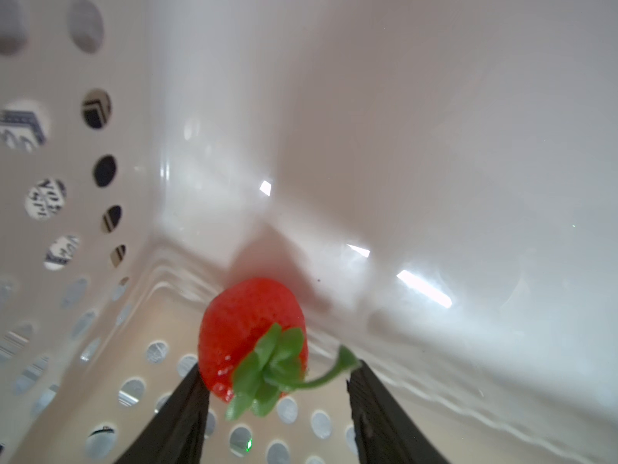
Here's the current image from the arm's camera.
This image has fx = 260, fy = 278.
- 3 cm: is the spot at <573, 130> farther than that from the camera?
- Yes.
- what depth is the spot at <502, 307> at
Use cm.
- 9.2 cm.
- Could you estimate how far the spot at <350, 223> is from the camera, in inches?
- 3.3 in.
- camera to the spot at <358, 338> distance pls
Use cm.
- 11.1 cm.
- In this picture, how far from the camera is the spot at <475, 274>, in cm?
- 8.7 cm.
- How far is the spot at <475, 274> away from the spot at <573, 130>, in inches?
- 1.6 in.
